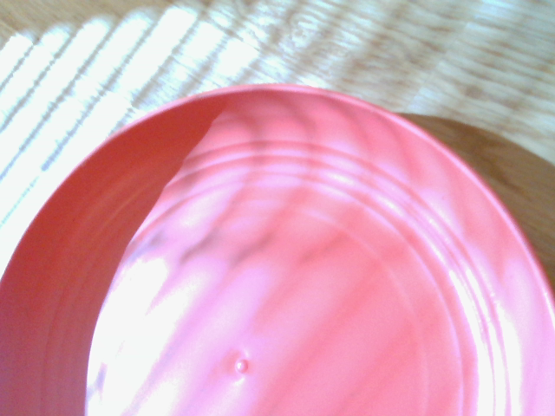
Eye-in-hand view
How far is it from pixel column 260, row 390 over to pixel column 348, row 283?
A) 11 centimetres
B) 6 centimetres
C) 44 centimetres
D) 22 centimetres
B
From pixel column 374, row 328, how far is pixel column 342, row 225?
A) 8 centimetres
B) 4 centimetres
B
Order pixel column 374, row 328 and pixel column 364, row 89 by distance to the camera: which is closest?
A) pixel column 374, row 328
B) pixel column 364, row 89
A
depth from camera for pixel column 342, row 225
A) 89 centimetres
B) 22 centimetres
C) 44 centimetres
B
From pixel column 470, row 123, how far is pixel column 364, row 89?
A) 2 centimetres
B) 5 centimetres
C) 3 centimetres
B
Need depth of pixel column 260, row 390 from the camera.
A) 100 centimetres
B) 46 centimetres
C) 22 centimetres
C
